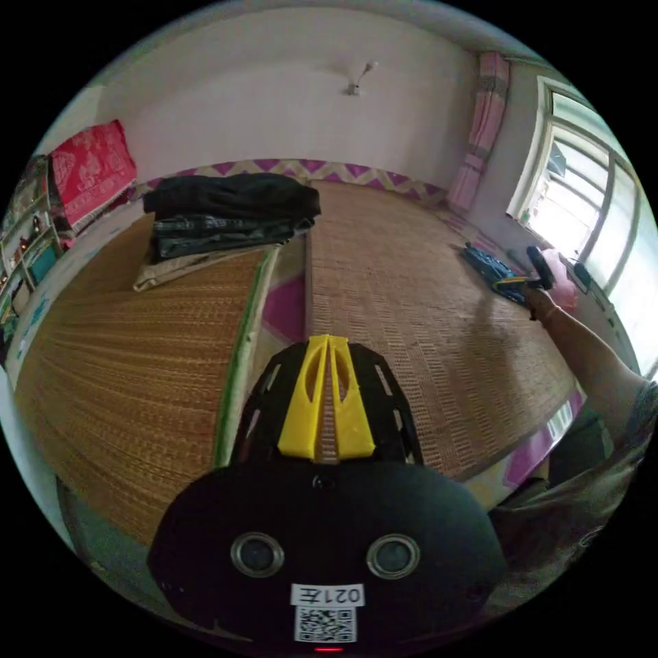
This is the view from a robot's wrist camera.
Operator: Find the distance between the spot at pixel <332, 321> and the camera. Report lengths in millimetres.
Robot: 472 millimetres from the camera.
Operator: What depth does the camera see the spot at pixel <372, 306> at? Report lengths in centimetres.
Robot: It's roughly 53 centimetres from the lens.
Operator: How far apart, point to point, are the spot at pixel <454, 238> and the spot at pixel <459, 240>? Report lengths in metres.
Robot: 0.04 metres
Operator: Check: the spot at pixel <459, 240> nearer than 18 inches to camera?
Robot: no
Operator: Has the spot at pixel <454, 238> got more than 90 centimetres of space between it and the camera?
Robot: yes
